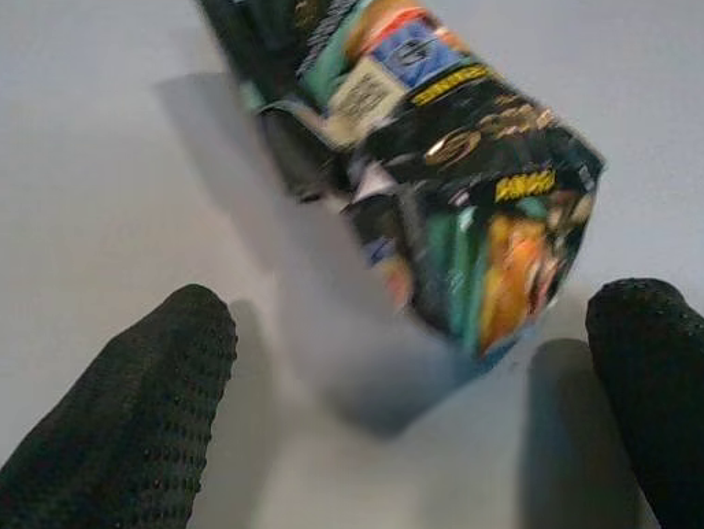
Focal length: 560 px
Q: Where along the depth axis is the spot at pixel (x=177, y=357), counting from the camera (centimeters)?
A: It's about 7.4cm away.
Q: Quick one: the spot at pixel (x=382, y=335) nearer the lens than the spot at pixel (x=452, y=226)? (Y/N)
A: N
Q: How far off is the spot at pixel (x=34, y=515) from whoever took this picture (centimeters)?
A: The spot at pixel (x=34, y=515) sits about 5.4cm away.
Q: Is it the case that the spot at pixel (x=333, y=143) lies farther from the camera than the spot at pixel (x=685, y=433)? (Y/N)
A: Y
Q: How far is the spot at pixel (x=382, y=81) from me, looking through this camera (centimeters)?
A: That's 10.7cm.
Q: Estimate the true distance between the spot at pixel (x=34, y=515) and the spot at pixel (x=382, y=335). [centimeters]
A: Just about 6.4cm.
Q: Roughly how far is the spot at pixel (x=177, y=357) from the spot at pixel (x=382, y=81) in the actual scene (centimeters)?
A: Estimated: 6.5cm.
